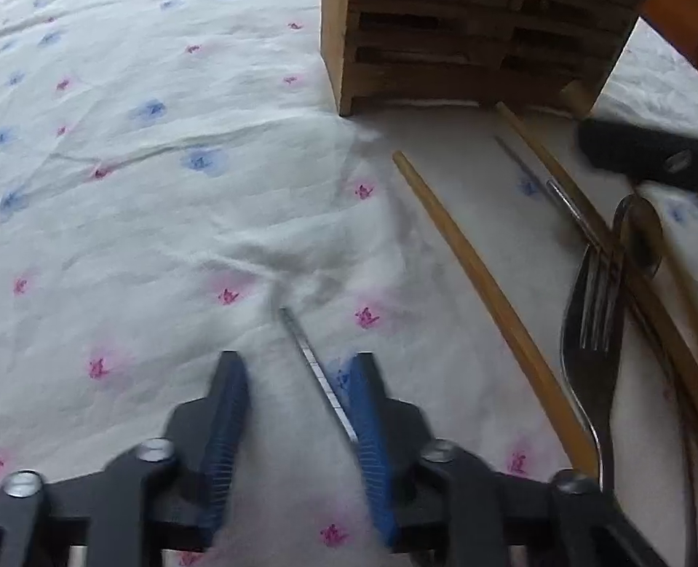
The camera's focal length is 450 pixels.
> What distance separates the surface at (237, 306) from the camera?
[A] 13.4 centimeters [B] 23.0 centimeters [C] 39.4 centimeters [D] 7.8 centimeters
[A] 13.4 centimeters
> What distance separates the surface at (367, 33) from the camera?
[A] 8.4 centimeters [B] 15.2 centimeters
[B] 15.2 centimeters
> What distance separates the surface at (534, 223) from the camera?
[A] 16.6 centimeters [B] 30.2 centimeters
[A] 16.6 centimeters
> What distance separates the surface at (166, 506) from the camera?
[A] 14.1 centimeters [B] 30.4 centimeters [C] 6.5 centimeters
[C] 6.5 centimeters
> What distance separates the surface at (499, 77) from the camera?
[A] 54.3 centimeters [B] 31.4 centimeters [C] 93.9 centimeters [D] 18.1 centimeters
[D] 18.1 centimeters
